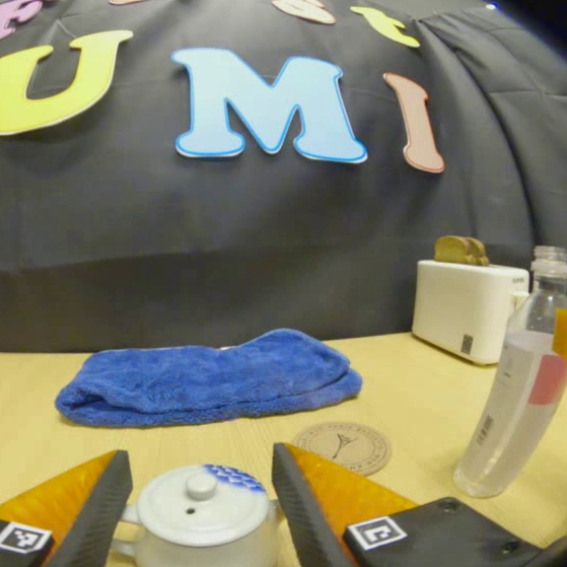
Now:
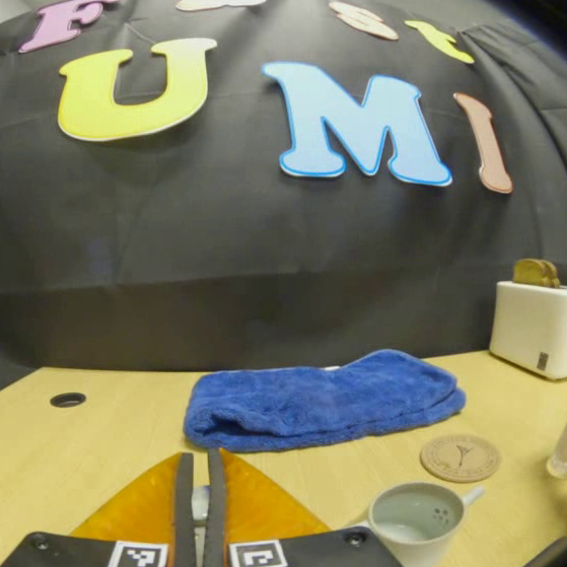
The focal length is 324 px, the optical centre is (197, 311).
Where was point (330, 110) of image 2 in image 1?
[235, 91]
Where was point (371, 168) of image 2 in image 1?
[274, 147]
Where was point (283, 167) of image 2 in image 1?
[178, 149]
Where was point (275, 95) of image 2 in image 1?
[182, 80]
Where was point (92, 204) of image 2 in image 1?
[0, 194]
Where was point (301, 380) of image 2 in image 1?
[182, 358]
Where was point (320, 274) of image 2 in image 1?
[215, 254]
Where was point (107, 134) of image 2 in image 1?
[14, 127]
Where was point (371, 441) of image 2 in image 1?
[243, 423]
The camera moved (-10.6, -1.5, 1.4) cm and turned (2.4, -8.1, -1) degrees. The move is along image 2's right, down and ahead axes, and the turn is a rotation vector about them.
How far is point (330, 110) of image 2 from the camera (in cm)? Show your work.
Same point in image 1: (235, 91)
Lens distortion: too large to triangulate
Depth ≈ 49.8 cm
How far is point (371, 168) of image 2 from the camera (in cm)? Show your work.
Same point in image 1: (274, 147)
Lens distortion: too large to triangulate
Depth ≈ 50.7 cm
